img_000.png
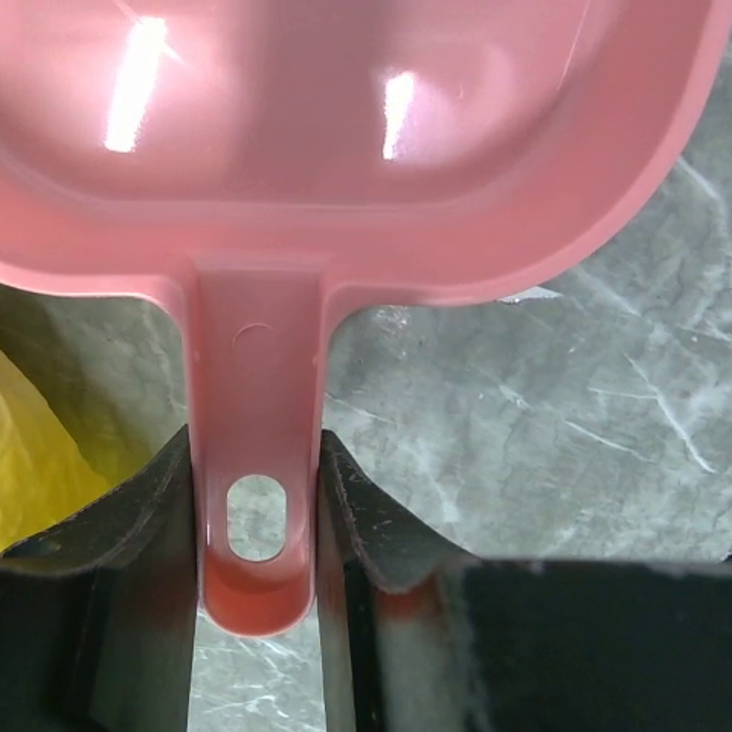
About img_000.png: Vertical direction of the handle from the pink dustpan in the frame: down
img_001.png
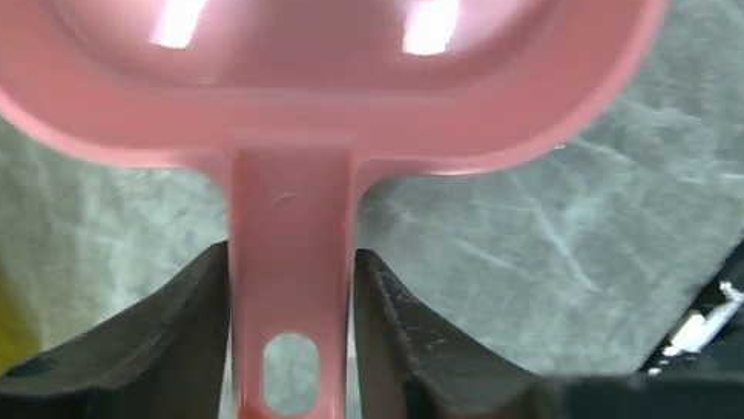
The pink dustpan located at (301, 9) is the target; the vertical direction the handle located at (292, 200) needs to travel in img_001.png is up.
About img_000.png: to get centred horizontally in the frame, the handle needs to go right.
